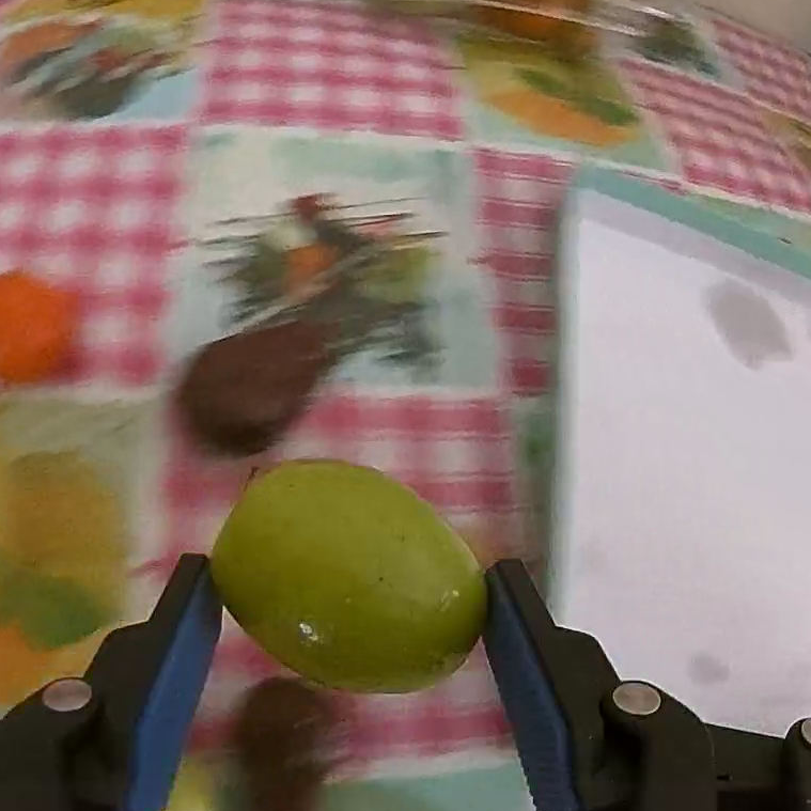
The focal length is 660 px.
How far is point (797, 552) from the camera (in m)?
0.228
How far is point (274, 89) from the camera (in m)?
0.280
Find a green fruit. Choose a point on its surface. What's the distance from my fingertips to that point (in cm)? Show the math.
Where the fingertips would meet: pixel (341, 568), depth ≈ 13.1 cm
Green fruit: pixel (341, 573), depth ≈ 9.9 cm
Forward = object depth - fingertip depth = 9.9 - 13.1 = -3.2 cm
Right of the fingertips ≈ 0.0 cm
Down from the fingertips ≈ -0.8 cm
Total distance = √(forward² + right² + down²) = √((-3.2)² + 0.0² + (-0.8)²) = 3.3 cm
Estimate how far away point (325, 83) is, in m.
0.286
